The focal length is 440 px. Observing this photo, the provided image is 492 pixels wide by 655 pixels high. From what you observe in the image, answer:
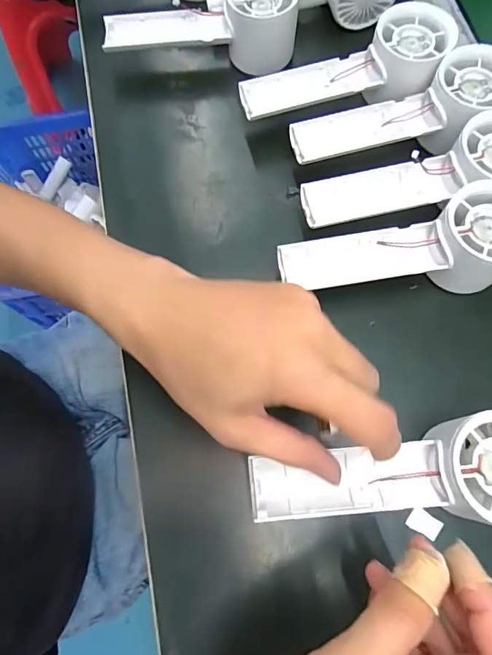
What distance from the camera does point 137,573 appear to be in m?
0.420

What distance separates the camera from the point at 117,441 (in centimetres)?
43.7

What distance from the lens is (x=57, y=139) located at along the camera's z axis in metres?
0.962

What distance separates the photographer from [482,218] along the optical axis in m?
0.278

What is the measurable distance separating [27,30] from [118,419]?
0.943 metres

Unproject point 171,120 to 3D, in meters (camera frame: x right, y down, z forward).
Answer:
(-0.063, -0.173, 0.355)

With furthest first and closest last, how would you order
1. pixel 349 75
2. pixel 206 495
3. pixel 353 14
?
pixel 353 14
pixel 349 75
pixel 206 495

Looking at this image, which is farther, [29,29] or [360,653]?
[29,29]

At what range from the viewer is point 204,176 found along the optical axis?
33.4 cm

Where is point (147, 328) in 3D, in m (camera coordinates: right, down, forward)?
(-0.047, 0.000, 0.204)

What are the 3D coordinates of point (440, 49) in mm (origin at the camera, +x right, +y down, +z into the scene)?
(142, -206, 318)

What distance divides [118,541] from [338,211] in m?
0.341

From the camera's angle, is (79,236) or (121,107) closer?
(79,236)

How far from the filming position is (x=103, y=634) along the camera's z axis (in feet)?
2.322

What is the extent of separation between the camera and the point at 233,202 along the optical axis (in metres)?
0.332

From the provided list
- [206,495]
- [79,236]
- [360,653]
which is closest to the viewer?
[360,653]

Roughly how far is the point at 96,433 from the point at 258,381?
31.1 cm

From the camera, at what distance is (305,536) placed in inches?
12.02

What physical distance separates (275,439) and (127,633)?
2.274 feet

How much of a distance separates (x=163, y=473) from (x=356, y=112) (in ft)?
0.954

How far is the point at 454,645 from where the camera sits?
195 mm

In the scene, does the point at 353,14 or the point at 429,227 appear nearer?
the point at 429,227

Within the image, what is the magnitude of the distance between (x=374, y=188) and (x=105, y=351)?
0.291m
